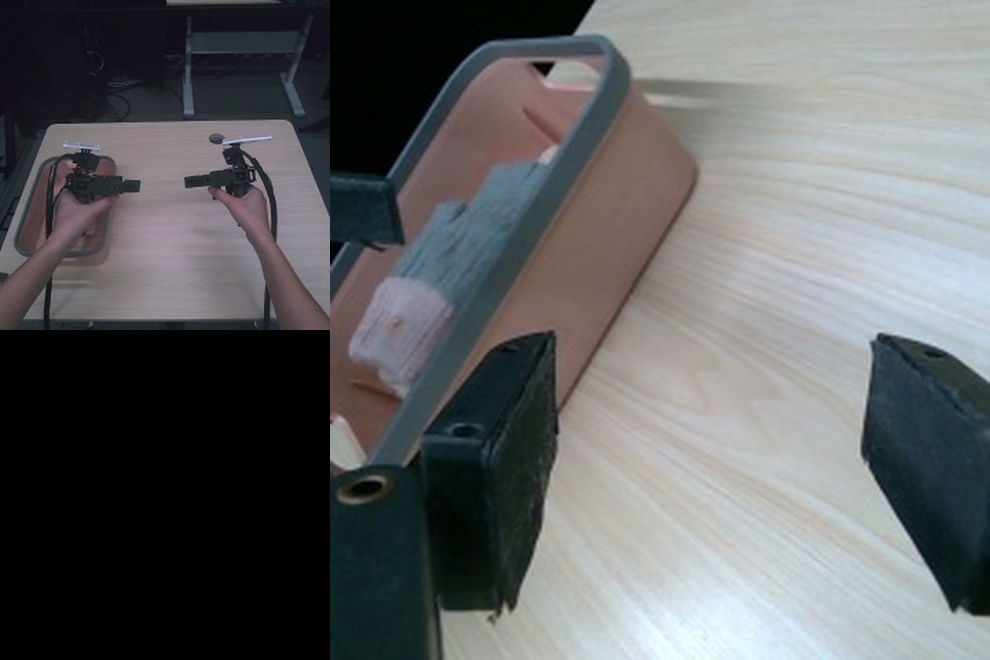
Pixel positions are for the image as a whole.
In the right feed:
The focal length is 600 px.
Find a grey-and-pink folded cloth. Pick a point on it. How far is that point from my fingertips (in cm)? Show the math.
Where the fingertips would meet: at (701, 364), depth ≈ 11.2 cm
Grey-and-pink folded cloth: at (430, 284), depth ≈ 33.3 cm
Forward = object depth − fingertip depth = 33.3 − 11.2 = 22.1 cm
Right of the fingertips ≈ -13.3 cm
Down from the fingertips ≈ -3.2 cm
Straight-line distance = √(forward² + right² + down²) = √(22.1² + (-13.3)² + (-3.2)²) = 26.0 cm
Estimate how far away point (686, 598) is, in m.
0.247
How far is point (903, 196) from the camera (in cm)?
26.1
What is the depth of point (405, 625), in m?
0.045
